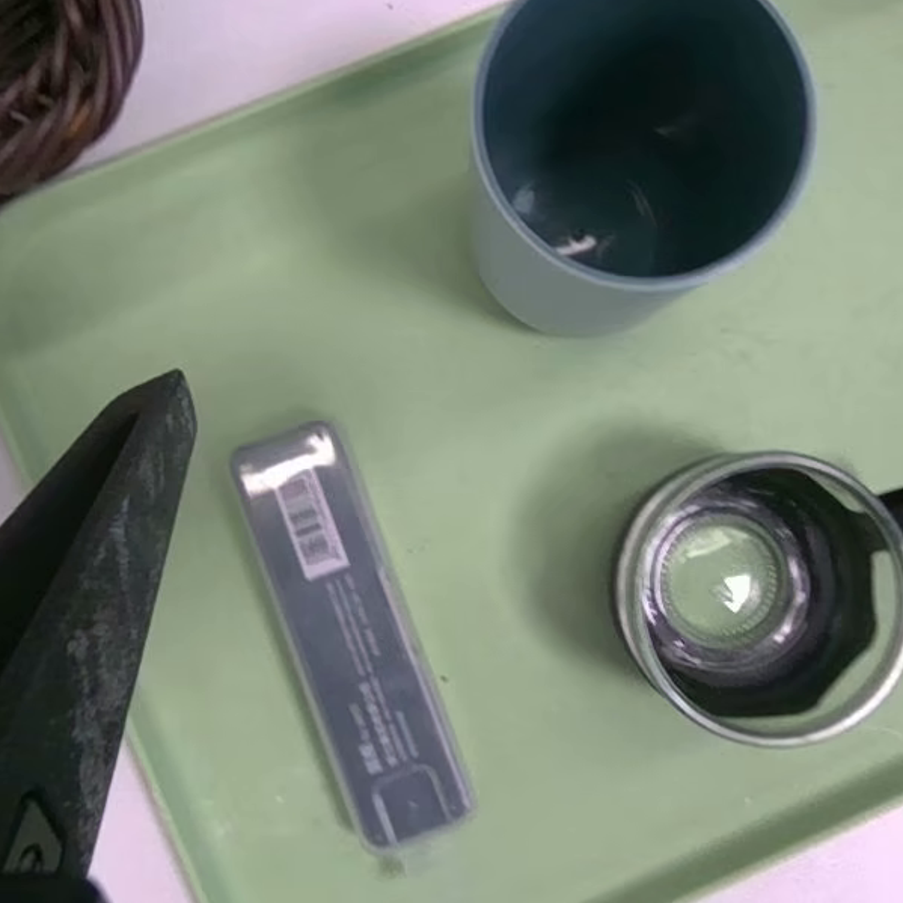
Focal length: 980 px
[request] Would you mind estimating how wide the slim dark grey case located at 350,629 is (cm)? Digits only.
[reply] 3.3
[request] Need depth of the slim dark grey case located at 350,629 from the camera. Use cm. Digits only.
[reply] 27.8
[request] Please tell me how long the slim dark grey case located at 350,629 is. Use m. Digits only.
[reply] 0.122
